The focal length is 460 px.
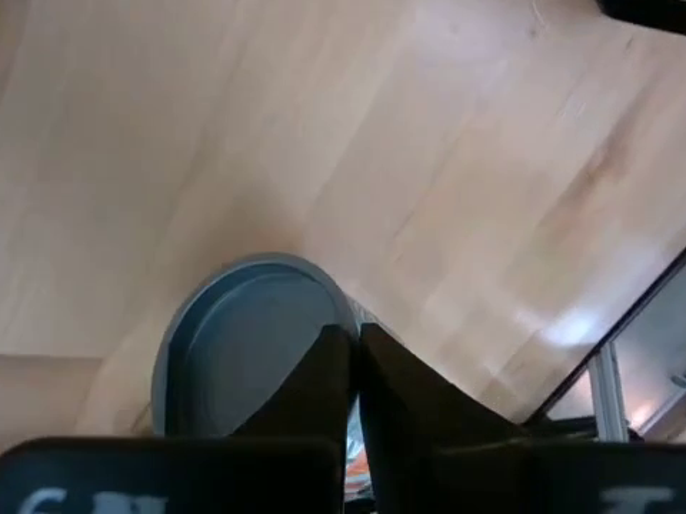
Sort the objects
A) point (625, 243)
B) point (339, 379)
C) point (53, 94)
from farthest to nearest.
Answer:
point (625, 243), point (53, 94), point (339, 379)

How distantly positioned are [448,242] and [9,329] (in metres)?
0.19

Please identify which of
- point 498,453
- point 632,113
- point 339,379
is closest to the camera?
point 498,453

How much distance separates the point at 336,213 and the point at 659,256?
1.210 ft

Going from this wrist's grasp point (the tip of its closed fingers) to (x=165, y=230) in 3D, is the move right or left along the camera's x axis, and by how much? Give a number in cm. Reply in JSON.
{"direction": "left", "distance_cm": 5.9}

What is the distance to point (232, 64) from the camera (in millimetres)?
129

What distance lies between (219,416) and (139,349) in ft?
0.17

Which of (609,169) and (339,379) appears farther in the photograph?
(609,169)

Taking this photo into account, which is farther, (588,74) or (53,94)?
(588,74)

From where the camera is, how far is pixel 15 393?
14.8 cm

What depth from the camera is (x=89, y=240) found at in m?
0.13

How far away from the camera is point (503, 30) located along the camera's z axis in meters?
0.18

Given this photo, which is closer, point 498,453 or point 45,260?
point 498,453

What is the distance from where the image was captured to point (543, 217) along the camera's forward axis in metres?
0.28

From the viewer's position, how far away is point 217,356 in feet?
0.45

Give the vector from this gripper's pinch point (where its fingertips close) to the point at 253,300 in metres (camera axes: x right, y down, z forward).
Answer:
(-0.028, -0.007, 0.028)

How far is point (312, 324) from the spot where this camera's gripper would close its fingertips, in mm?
21

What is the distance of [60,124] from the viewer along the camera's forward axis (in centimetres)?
11.3

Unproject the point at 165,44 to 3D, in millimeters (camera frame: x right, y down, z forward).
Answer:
(-46, -55, 117)

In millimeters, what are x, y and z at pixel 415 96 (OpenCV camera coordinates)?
(26, -59, 172)

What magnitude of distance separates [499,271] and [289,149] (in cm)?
17.5

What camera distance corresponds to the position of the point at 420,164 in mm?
194

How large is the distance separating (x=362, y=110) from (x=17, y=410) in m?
0.16

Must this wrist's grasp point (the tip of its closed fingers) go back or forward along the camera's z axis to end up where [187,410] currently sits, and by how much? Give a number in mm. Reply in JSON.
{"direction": "forward", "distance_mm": 23}

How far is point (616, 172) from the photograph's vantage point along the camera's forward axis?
29.3cm

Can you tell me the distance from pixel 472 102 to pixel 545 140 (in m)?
0.06

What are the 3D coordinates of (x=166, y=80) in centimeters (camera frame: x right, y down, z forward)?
(-4.8, -4.8, 12.2)
